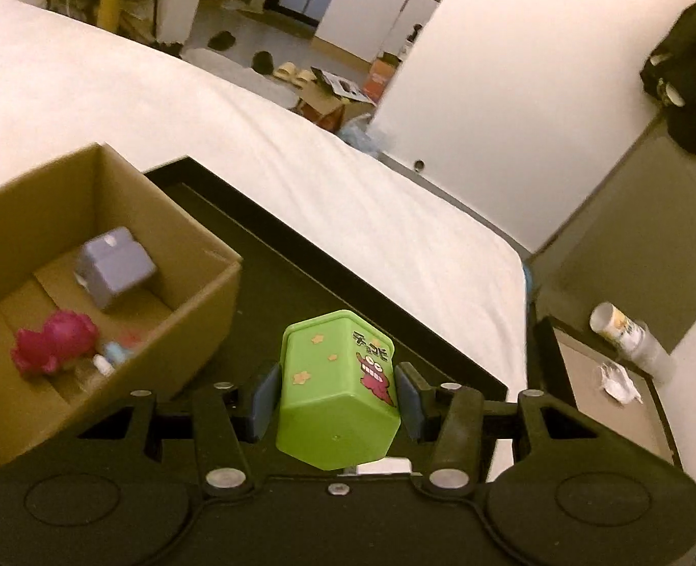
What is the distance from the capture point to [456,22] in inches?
43.50

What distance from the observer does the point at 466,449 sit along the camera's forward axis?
0.065 metres

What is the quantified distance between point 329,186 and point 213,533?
47.3cm

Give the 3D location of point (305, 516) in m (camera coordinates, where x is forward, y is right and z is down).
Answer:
(0.049, -0.006, 0.035)

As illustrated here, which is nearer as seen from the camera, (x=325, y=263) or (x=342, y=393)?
(x=342, y=393)

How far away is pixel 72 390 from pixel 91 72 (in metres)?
0.530

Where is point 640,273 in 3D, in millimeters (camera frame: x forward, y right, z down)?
(579, 569, -15)

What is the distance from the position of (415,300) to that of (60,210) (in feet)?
1.164

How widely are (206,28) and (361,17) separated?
1.038 metres

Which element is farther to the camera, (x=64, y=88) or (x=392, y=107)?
(x=392, y=107)

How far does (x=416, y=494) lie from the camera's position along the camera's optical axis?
5.4 centimetres

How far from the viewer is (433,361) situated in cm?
36.4

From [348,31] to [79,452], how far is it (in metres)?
2.817

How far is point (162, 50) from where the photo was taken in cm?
141.5

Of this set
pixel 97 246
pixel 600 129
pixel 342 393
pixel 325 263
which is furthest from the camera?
pixel 600 129

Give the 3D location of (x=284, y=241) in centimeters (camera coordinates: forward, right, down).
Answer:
(36.8, -6.2, -4.0)

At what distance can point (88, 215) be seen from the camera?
256 mm

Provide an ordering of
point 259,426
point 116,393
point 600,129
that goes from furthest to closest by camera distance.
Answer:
point 600,129, point 116,393, point 259,426

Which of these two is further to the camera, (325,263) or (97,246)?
(325,263)

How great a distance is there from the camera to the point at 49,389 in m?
0.186

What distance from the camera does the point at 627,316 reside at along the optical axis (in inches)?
24.11

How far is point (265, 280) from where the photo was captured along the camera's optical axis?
1.143 feet
